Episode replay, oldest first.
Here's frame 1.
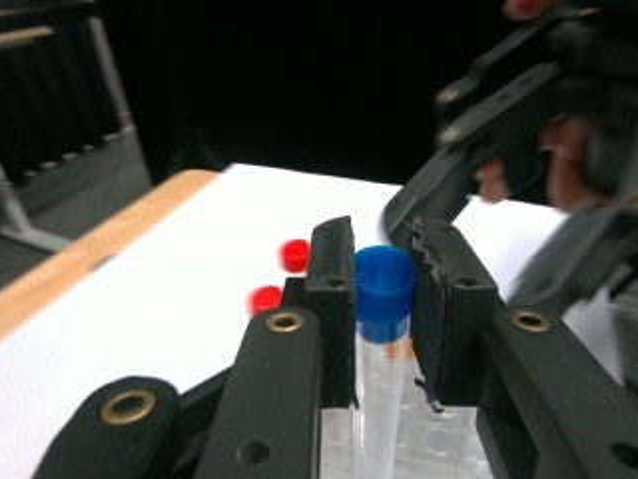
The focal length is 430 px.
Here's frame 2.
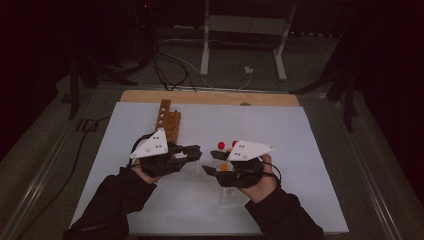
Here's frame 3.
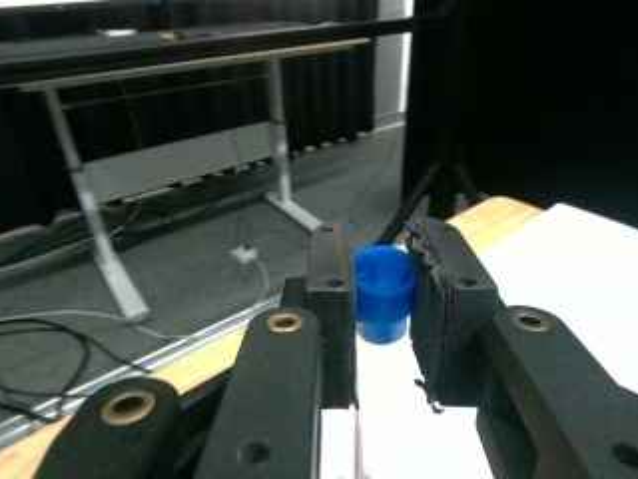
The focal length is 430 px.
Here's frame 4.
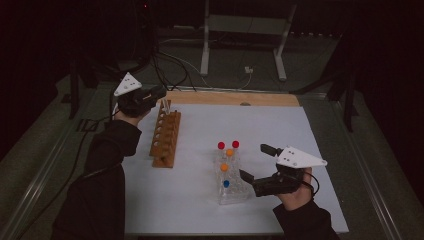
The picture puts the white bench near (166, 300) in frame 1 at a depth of 42.7 centimeters.
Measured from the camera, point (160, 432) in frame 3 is 5.4 centimeters away.
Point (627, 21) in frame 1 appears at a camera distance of 14.5 centimeters.
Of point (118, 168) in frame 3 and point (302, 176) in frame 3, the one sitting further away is point (302, 176) in frame 3.
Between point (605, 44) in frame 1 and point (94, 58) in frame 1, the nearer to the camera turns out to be point (605, 44) in frame 1.
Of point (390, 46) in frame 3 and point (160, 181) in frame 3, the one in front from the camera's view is point (160, 181) in frame 3.
